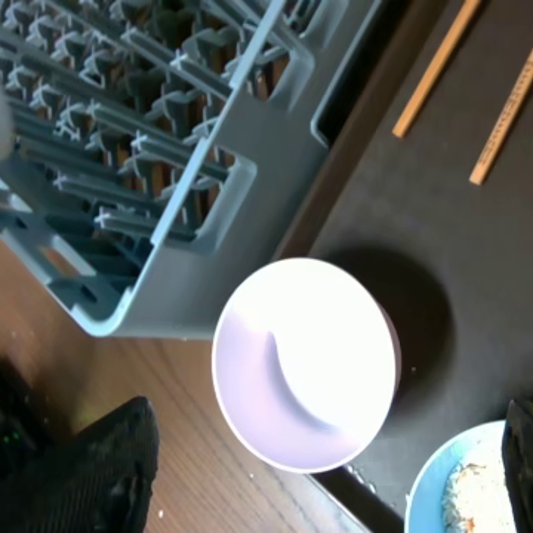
Q1. In a list sorted by decreasing x-coordinate, would an object exactly at the image centre come before or after the light blue bowl at (x=425, y=501)?
A1. after

Q2. Moving sideways, through which edge could the light blue bowl at (x=425, y=501) leave the frame after the shorter trip: left or right?
A2. right

